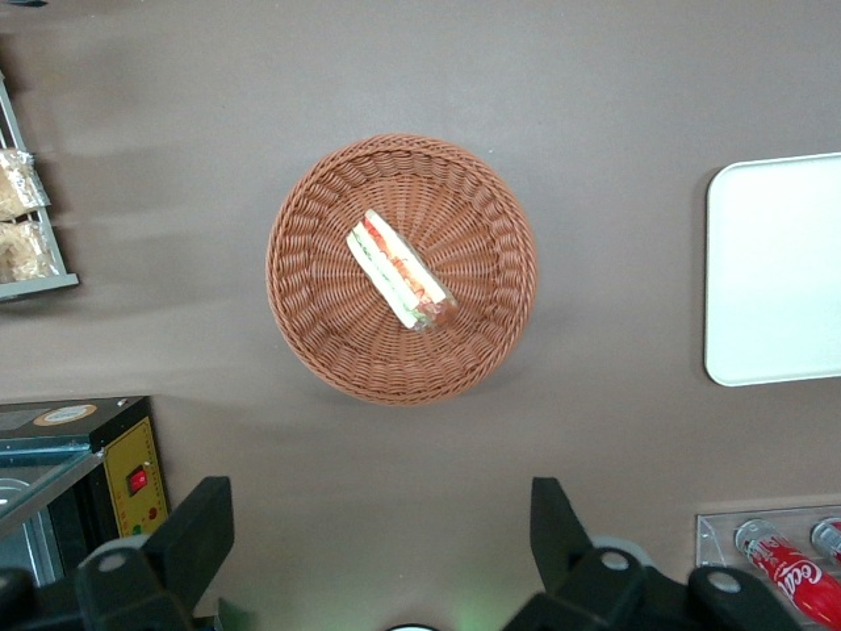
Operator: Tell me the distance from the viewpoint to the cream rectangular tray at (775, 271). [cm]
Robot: 60.1 cm.
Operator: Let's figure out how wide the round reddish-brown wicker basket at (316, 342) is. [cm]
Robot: 29.2 cm.
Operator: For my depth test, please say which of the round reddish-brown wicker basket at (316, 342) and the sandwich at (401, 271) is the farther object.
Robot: The round reddish-brown wicker basket.
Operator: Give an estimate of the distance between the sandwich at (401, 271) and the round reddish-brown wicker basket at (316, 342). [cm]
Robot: 15.1 cm.
